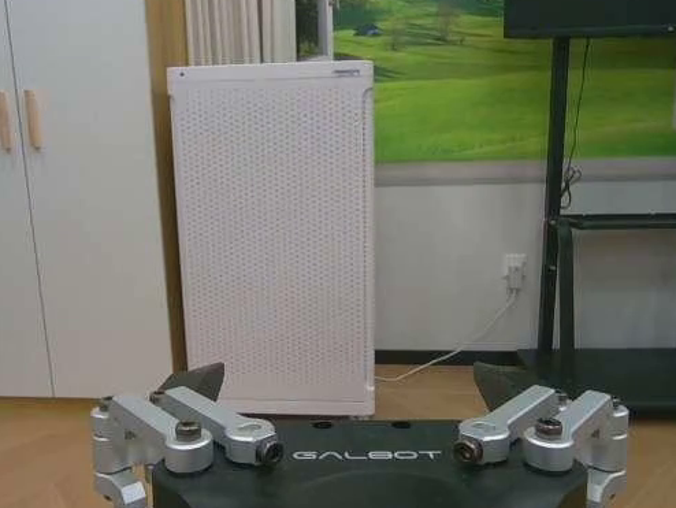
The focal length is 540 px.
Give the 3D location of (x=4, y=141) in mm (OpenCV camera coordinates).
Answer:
(-953, -321, 1501)

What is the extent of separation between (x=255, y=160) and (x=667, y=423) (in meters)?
1.465

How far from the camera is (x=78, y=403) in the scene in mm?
1708

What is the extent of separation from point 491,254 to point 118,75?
1.378 m

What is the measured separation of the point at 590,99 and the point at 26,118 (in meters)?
1.788

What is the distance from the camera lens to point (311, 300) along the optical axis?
1.525m

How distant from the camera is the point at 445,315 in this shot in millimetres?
2060

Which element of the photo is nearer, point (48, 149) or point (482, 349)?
point (48, 149)

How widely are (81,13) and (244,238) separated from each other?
748 millimetres

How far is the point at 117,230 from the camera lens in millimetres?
1540

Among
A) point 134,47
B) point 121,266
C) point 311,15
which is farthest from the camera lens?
point 311,15

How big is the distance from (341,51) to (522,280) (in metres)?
1.042

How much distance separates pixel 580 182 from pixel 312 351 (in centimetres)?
113.3

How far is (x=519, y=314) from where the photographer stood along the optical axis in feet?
6.687

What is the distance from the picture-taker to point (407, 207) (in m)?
1.979

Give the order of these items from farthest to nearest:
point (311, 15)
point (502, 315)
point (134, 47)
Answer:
point (502, 315)
point (311, 15)
point (134, 47)

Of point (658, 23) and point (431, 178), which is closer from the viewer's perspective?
point (658, 23)

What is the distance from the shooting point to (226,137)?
1.443m

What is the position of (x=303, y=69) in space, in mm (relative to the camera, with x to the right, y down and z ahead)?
(-90, -474, 1379)

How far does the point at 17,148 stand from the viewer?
4.933 feet

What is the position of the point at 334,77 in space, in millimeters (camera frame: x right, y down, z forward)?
(-9, -459, 1402)

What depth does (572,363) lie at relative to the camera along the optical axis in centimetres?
172.5

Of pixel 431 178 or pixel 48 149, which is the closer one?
pixel 48 149
